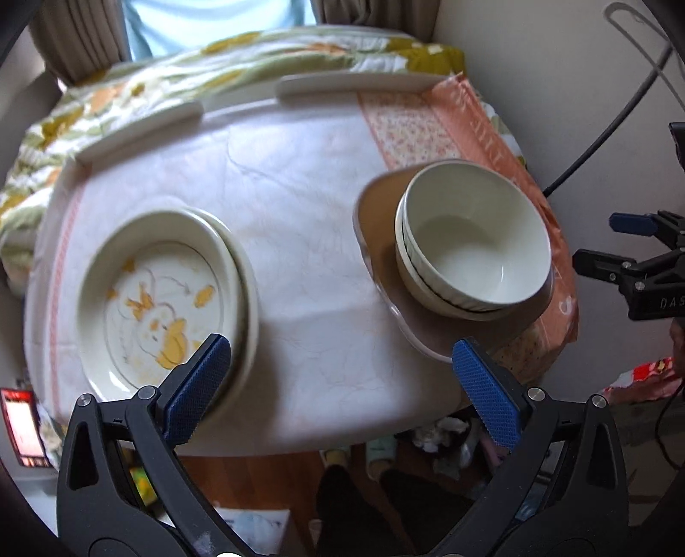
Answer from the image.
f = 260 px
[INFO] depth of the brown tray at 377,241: 17 cm
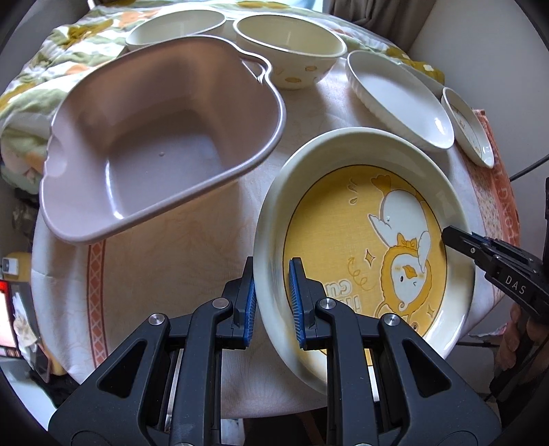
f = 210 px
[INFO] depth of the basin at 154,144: 14 cm
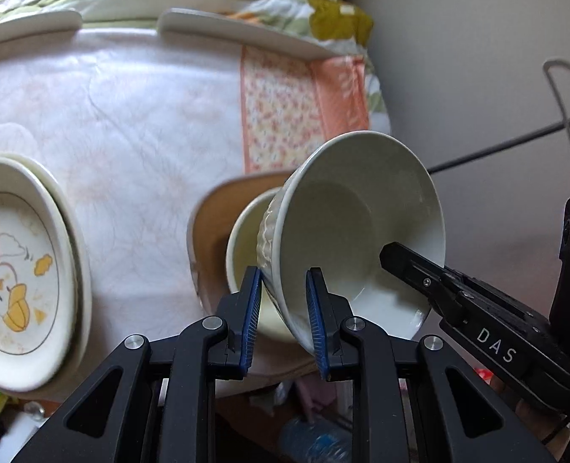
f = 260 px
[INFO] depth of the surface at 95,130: 17 cm
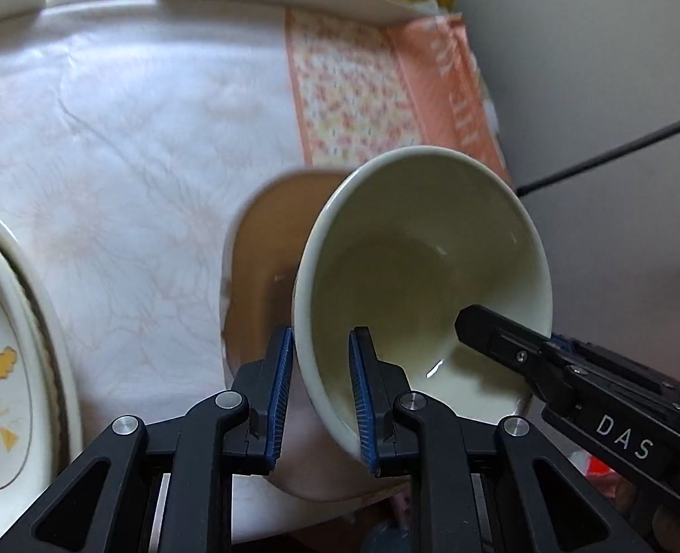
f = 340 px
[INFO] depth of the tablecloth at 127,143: 15 cm
